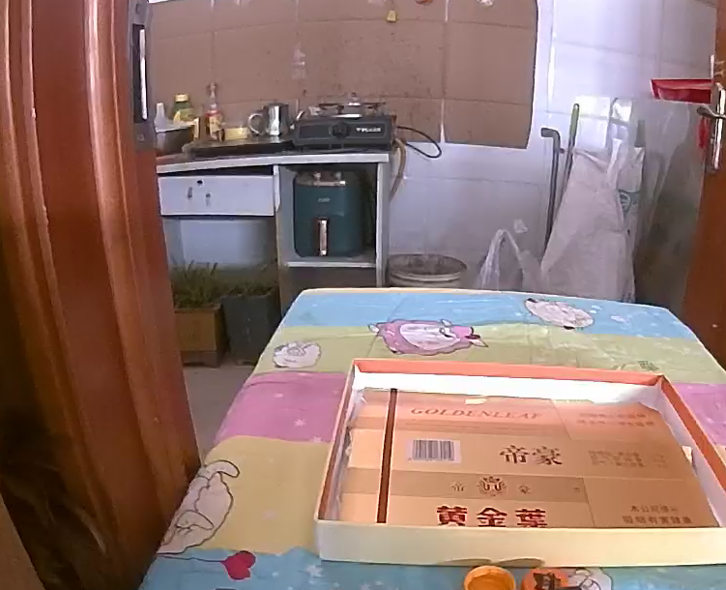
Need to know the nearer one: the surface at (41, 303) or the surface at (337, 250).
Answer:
The surface at (41, 303)
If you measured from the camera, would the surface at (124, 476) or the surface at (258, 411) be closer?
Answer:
The surface at (124, 476)
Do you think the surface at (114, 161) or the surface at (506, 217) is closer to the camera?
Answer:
The surface at (114, 161)
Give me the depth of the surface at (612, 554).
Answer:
~32 centimetres
